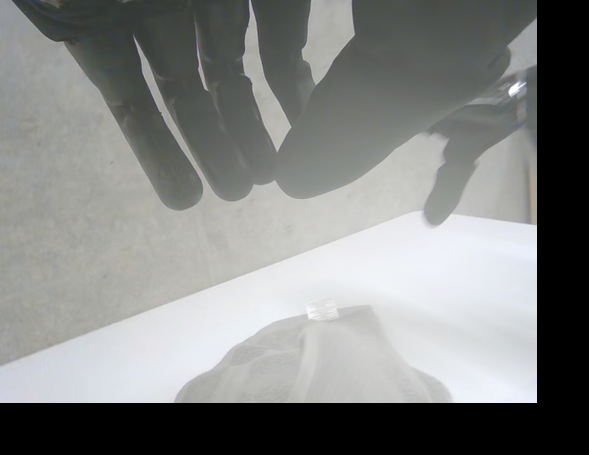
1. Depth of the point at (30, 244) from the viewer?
The depth of the point at (30, 244) is 0.601 meters.
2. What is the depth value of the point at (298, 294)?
The image puts the point at (298, 294) at a depth of 0.631 meters.
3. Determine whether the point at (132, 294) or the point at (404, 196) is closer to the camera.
In this photo, of the point at (132, 294) and the point at (404, 196), the one closer to the camera is the point at (132, 294).
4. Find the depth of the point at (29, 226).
In camera coordinates, the point at (29, 226) has a depth of 0.597 meters.
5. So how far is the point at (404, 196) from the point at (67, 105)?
The distance of the point at (404, 196) from the point at (67, 105) is about 0.876 meters.
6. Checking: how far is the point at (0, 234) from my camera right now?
From the look of it, the point at (0, 234) is 0.581 meters from the camera.
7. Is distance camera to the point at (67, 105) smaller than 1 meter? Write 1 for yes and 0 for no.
1
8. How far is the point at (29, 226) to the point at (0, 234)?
The actual distance between the point at (29, 226) and the point at (0, 234) is close to 0.046 meters.
